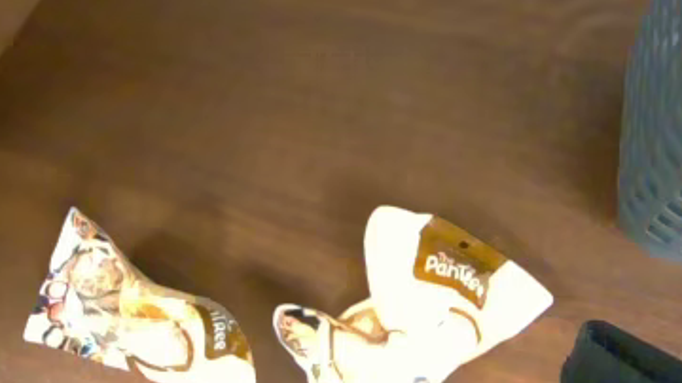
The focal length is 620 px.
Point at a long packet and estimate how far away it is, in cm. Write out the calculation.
Location: (127, 323)
Opposite edges: (48, 273), (251, 353)
Span in pixels = √((251 − 48)² + (353 − 273)²) = 218 px
Real span ≈ 18.1 cm
Distance = focal length × real span / span in pixels = 620 × 18.1 / 218 = 51.5 cm
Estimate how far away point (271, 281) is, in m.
0.540
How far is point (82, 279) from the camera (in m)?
0.495
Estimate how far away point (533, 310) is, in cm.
47.7
